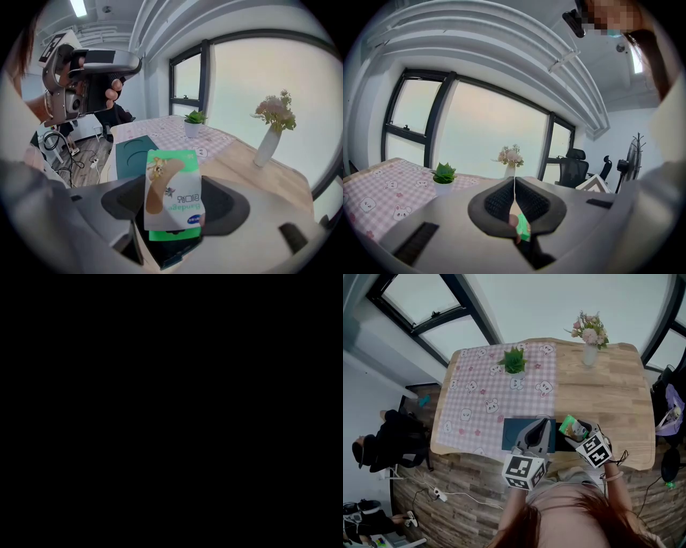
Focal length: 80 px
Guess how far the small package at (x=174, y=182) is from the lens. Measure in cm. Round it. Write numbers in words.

nine centimetres

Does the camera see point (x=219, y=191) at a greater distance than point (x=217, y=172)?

no

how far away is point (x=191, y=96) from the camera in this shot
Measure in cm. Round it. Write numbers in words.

one hundred twenty-seven centimetres

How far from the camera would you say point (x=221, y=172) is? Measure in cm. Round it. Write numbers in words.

twenty-seven centimetres

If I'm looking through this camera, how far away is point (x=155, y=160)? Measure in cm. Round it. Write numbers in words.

ten centimetres

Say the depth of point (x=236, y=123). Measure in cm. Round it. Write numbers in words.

seventy-nine centimetres

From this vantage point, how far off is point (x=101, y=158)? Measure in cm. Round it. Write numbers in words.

one hundred twenty-seven centimetres

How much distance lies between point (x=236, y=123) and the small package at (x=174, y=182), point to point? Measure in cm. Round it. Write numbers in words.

one hundred three centimetres

